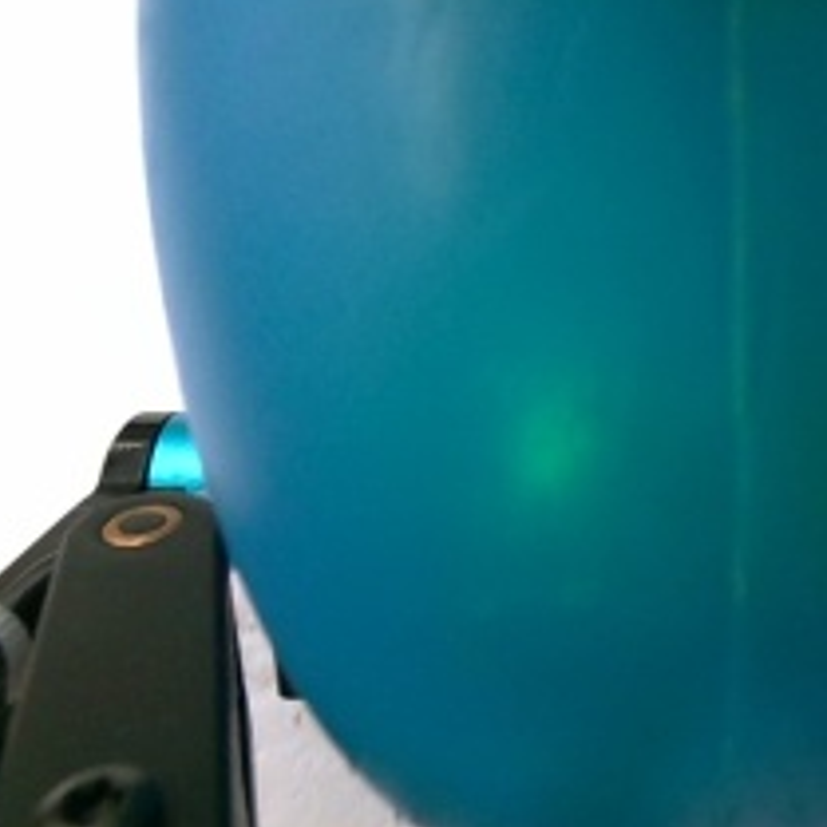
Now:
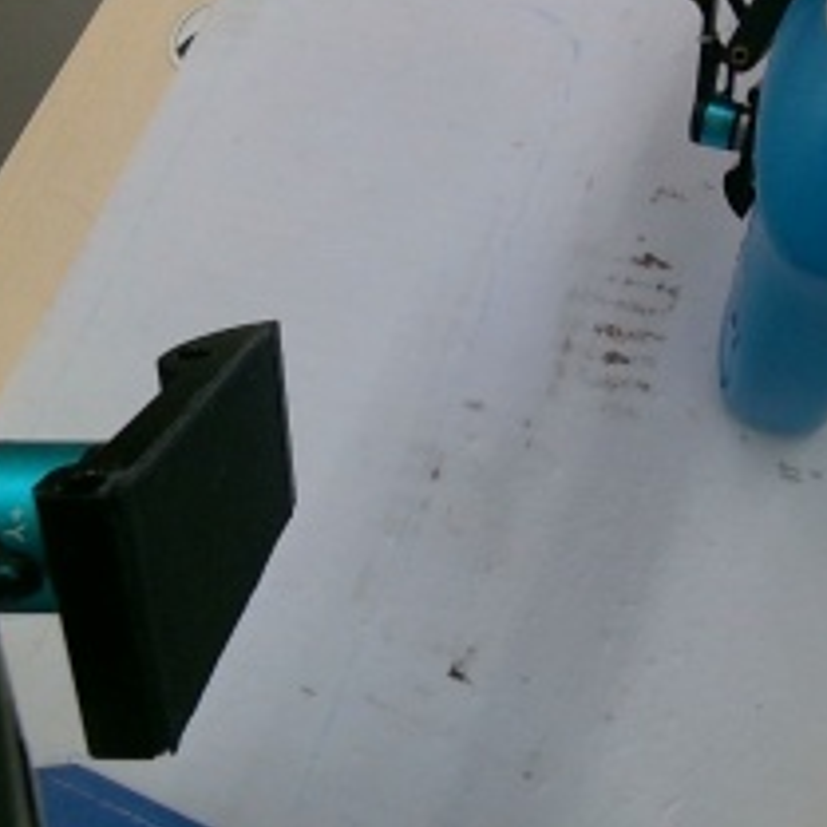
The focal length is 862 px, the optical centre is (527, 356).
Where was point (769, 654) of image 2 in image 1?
out of view
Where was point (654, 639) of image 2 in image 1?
out of view
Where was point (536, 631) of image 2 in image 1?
out of view
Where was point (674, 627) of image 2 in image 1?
out of view
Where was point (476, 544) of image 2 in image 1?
out of view
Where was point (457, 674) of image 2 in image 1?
out of view
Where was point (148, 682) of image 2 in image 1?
on the gripper
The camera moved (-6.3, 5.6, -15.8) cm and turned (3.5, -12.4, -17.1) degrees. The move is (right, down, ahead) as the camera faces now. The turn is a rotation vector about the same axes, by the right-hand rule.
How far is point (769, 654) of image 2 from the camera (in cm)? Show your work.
In image 1: out of view, so can't triangulate
Estimated depth ≈ 30.6 cm
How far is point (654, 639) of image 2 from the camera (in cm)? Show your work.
In image 1: out of view, so can't triangulate
Estimated depth ≈ 31.3 cm
